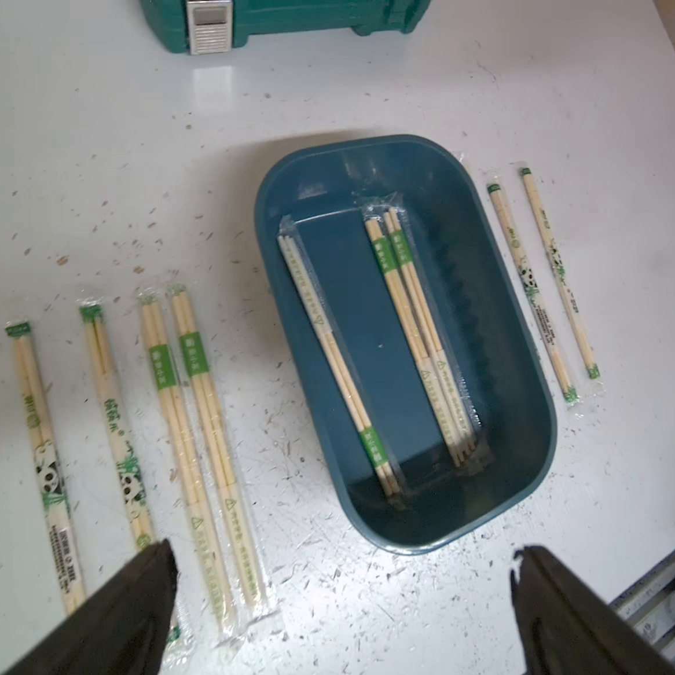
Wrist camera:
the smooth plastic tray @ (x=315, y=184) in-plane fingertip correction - left 23 mm / up 59 mm
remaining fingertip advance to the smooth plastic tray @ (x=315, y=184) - 234 mm
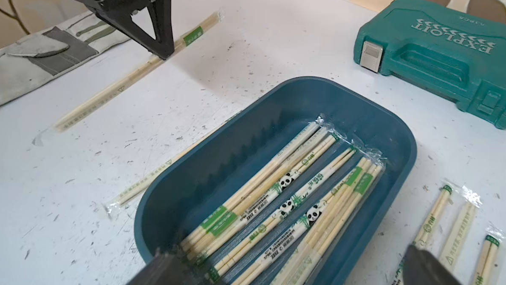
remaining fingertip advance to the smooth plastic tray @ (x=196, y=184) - 160 mm
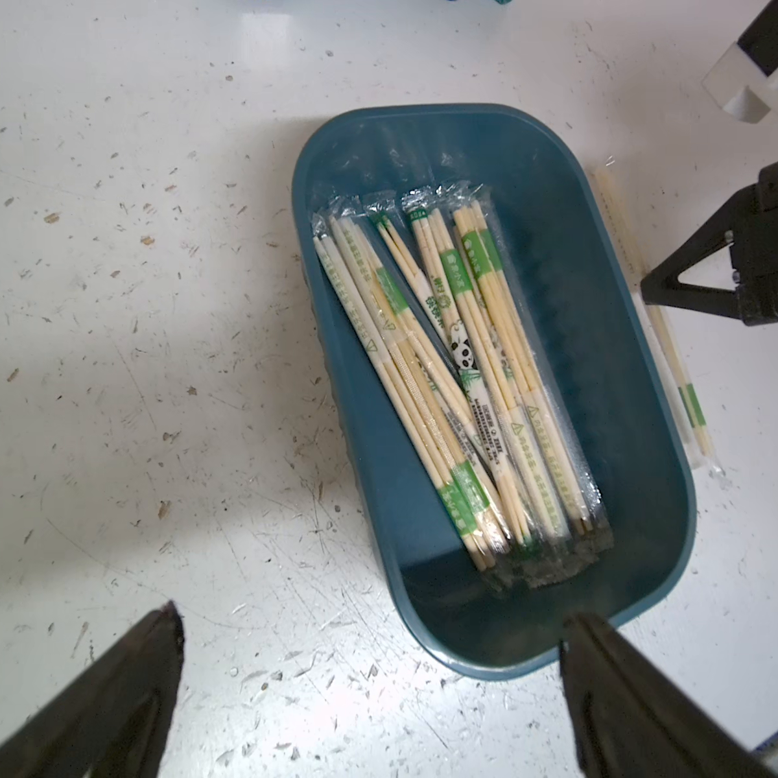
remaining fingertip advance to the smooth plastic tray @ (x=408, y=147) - 203 mm
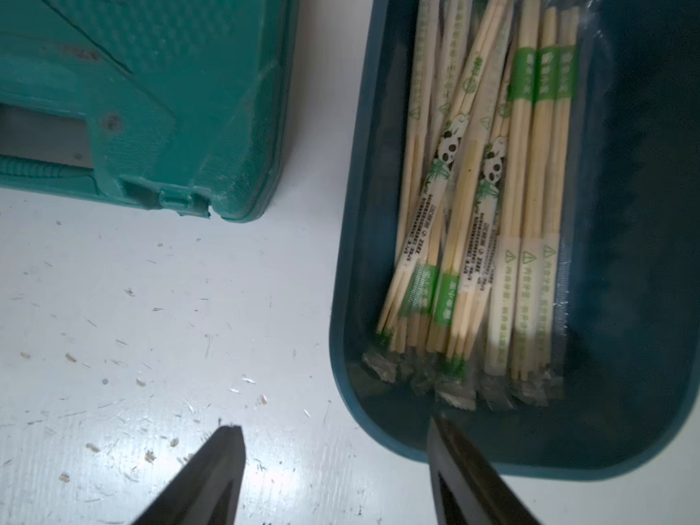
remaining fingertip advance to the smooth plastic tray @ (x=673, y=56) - 132 mm
